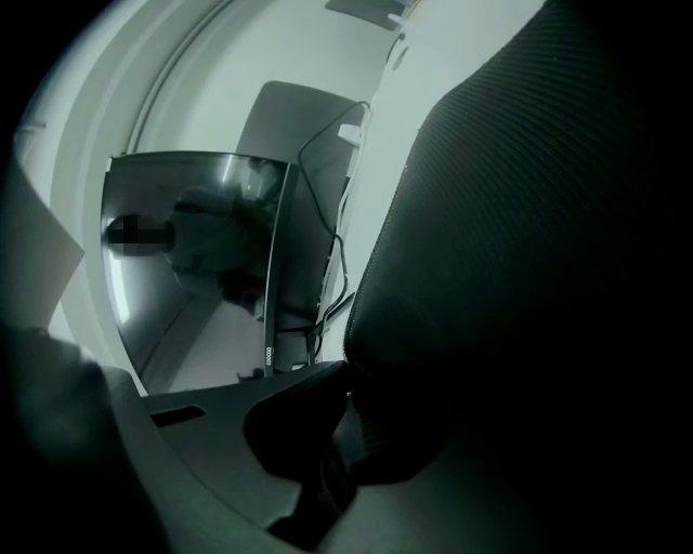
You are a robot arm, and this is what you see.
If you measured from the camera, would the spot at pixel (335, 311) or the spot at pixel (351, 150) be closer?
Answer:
spot at pixel (335, 311)
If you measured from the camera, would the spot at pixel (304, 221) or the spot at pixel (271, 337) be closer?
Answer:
spot at pixel (271, 337)
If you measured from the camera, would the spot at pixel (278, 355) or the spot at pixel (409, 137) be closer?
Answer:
spot at pixel (409, 137)
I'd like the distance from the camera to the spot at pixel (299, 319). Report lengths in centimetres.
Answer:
37.3
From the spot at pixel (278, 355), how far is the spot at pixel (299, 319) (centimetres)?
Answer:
9.5
